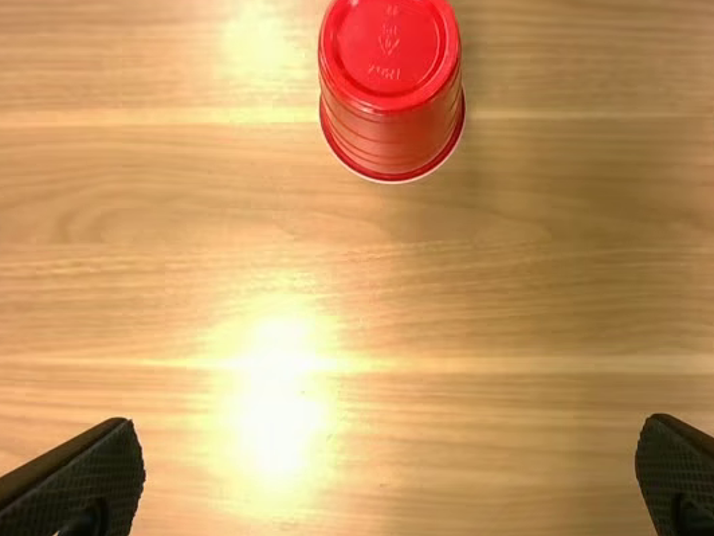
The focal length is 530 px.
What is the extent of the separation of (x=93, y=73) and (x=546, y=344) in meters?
0.35

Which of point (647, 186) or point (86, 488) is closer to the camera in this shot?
point (86, 488)

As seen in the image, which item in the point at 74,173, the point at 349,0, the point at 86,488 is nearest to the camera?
the point at 86,488

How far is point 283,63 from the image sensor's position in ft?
1.13

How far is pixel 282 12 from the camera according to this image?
13.45 inches

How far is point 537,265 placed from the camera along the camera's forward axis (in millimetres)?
337

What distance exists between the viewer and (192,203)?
0.35 meters

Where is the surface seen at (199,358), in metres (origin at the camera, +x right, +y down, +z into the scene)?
(-0.105, 0.060, 0.356)

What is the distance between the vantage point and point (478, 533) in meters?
0.35

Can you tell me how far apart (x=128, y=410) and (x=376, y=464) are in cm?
17.1

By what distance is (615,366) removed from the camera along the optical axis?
0.34m

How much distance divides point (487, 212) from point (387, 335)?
10.3 cm

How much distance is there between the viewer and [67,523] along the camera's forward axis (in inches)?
2.60

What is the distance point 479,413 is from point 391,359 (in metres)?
0.07

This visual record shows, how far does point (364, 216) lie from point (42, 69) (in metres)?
0.23

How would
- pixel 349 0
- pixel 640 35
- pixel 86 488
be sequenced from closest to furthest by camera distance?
pixel 86 488 < pixel 349 0 < pixel 640 35

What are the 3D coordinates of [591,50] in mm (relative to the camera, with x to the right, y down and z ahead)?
(151, -140, 329)

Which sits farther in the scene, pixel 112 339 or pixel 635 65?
pixel 112 339

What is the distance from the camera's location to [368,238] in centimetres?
34.4

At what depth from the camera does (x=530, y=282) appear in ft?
1.11

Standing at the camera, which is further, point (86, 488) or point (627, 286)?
point (627, 286)

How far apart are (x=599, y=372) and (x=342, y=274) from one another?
0.18 meters

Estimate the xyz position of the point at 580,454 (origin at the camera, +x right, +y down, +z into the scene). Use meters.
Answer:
(0.149, 0.125, 0.340)
